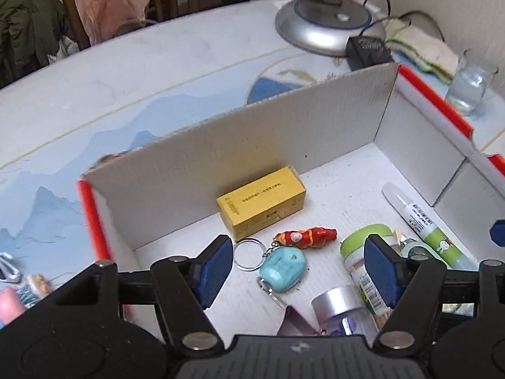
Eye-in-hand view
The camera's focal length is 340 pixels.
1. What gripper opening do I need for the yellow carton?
Somewhere near 1.6 inches.
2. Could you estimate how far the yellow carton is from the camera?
Approximately 10.6 inches.
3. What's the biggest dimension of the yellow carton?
I'd guess 2.9 inches.
